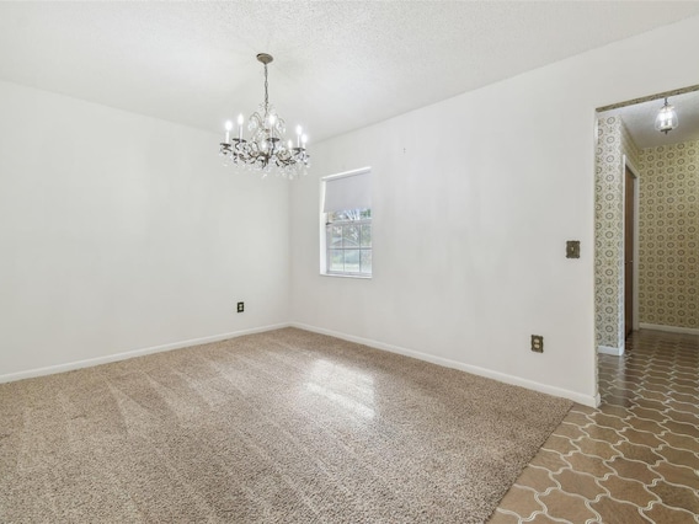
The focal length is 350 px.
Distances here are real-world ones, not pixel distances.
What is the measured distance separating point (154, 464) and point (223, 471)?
1.27 feet

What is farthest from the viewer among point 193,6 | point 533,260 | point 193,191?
point 193,191

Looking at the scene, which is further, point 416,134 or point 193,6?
point 416,134

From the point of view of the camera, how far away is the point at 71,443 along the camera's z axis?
212 centimetres

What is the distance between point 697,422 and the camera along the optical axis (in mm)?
2120

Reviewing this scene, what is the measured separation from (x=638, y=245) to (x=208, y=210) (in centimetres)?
568

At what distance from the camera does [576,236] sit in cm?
249

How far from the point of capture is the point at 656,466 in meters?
1.71

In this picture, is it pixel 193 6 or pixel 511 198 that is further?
pixel 511 198

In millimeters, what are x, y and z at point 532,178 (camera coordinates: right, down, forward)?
(1439, -653, 2708)

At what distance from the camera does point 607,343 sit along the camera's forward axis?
3.66 meters

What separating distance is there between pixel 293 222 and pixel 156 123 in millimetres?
1940

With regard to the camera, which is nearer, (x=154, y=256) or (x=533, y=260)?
(x=533, y=260)

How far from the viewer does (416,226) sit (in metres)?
3.54

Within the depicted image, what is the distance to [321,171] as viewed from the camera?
4.62 metres

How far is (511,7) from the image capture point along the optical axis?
6.63 feet

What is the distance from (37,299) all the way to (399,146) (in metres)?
3.63

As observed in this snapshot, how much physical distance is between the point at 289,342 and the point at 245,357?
2.10 feet

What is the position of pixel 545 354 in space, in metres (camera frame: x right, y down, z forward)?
(1.52, 0.72, 2.67)

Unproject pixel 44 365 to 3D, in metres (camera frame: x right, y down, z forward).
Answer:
(-2.71, 0.93, 3.30)

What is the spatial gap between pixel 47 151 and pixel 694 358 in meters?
6.45

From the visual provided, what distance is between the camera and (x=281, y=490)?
165 centimetres

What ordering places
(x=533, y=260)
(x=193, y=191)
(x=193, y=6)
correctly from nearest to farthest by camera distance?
(x=193, y=6)
(x=533, y=260)
(x=193, y=191)
